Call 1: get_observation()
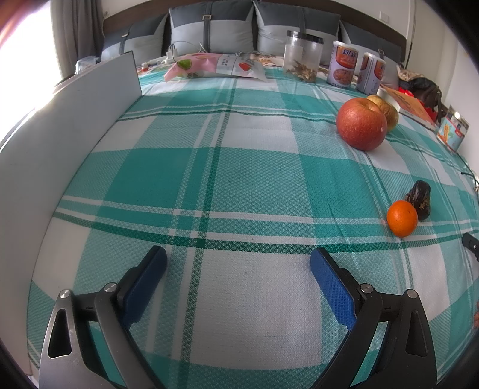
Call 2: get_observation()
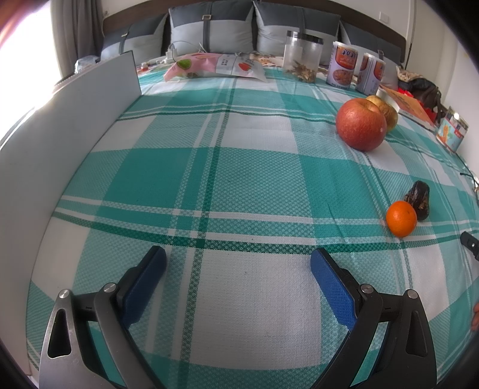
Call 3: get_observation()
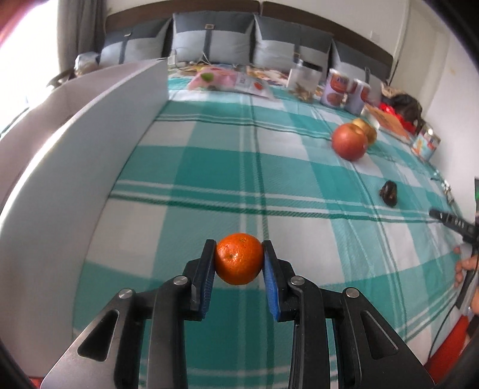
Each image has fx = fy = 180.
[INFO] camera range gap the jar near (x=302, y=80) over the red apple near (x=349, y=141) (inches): 6.0
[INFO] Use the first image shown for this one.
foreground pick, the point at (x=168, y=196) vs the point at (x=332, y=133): point at (x=168, y=196)
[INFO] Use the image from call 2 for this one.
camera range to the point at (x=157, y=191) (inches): 5.7
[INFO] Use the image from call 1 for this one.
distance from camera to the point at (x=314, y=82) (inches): 13.3
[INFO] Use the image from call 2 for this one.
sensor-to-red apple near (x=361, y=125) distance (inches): 6.3
